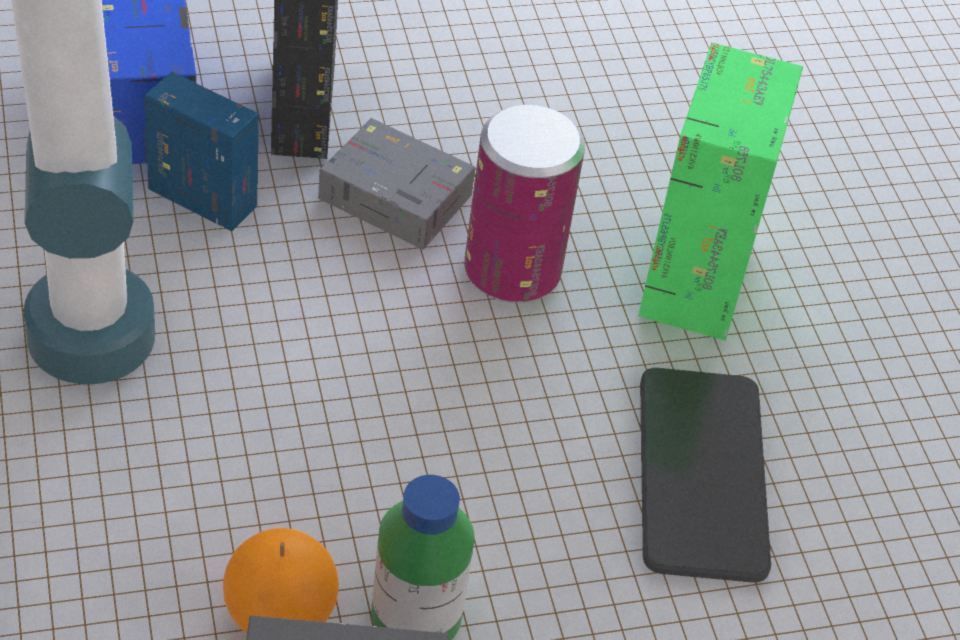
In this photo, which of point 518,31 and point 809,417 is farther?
point 518,31

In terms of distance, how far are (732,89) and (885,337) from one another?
214mm

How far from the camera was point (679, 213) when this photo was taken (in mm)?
1192

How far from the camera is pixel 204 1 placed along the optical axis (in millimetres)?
1444

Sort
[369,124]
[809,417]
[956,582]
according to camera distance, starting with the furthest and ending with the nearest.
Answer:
1. [369,124]
2. [809,417]
3. [956,582]

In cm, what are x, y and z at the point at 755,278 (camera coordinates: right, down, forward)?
(18.8, -2.8, 130.2)

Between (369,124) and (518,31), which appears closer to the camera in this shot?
(369,124)

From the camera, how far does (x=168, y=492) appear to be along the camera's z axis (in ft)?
3.72

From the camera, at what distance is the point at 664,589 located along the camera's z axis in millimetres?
1121

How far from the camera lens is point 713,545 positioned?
1.14m

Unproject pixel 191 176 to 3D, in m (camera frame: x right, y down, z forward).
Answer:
(-0.191, -0.095, 1.267)

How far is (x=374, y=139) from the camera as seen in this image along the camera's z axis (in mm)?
1316

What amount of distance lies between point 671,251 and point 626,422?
113 millimetres

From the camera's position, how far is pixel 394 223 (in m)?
1.29

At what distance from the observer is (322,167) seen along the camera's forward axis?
129.3 cm

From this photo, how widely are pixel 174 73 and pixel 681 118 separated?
38.0 cm

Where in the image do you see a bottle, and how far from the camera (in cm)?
(423, 559), 101.6 cm

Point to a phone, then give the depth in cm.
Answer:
(703, 476), 117.0 cm

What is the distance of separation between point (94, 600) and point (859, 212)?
0.61 metres
